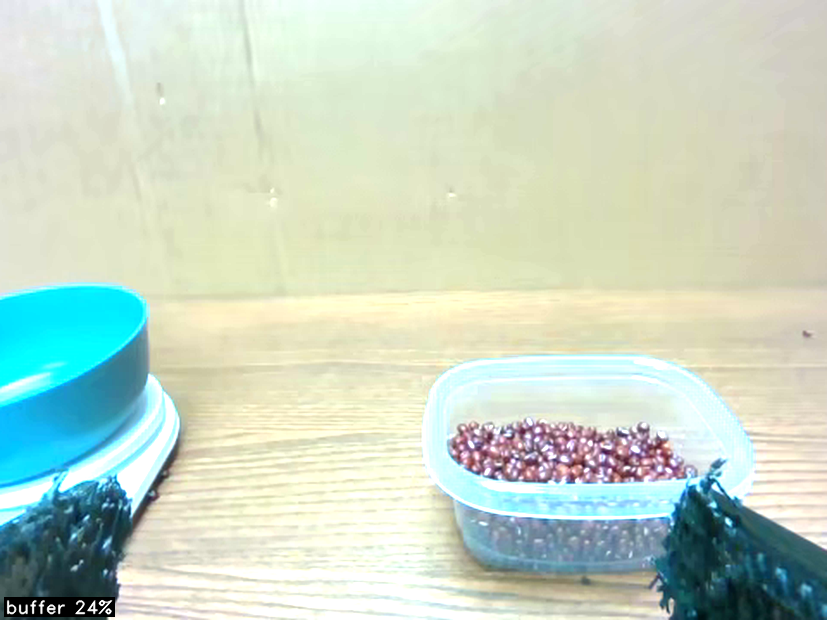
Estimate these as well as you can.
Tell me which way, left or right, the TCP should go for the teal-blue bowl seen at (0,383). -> left
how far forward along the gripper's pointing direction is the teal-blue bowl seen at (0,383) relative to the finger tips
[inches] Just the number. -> 10.5
